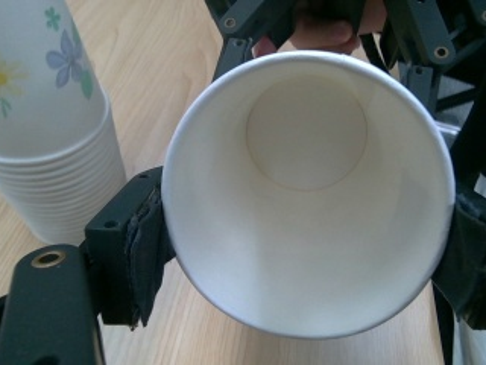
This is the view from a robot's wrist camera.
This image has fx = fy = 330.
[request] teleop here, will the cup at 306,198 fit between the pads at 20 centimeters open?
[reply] Yes.
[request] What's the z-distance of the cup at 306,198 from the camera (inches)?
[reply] Approximately 5.7 inches.
